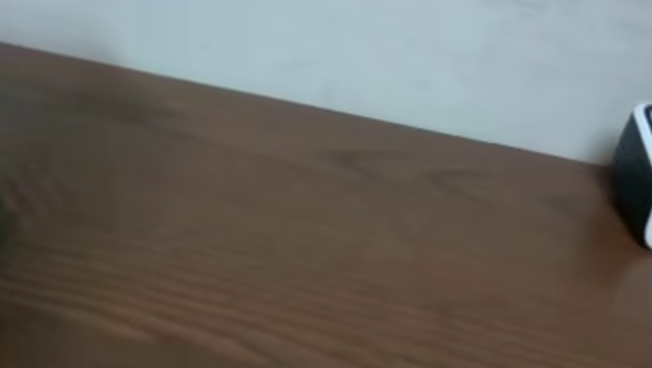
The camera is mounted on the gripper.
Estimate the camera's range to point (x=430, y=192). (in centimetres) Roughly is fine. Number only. 51
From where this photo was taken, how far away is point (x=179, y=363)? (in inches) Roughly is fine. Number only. 12
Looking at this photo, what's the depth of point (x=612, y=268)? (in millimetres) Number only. 444
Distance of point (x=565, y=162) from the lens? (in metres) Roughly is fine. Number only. 0.60
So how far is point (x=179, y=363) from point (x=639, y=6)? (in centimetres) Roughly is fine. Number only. 50
